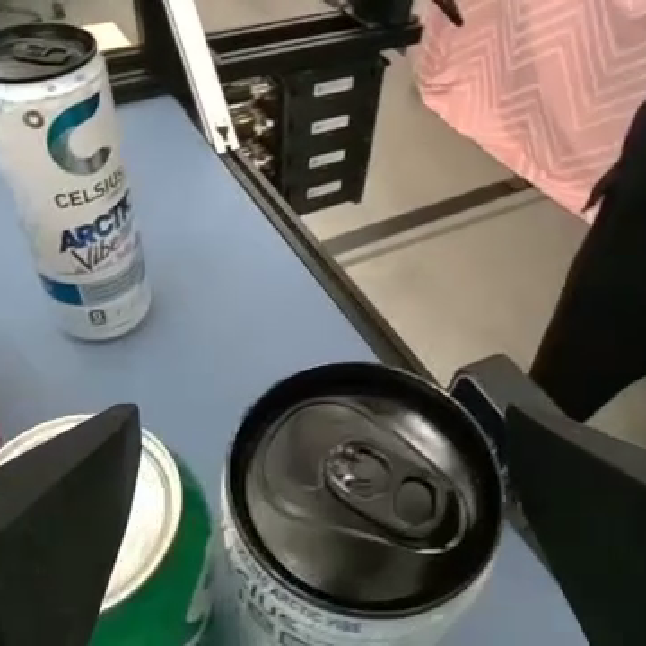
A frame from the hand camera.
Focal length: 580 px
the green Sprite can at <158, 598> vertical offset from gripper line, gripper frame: Down by 5.6 centimetres.
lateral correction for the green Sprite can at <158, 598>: Left by 3.7 centimetres.
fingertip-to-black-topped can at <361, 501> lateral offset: Right by 0.8 centimetres.
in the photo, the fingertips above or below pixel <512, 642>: Above.
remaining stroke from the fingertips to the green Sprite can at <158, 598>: 1.5 centimetres.
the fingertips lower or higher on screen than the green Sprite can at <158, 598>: Higher.
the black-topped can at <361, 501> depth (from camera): 11.1 centimetres.
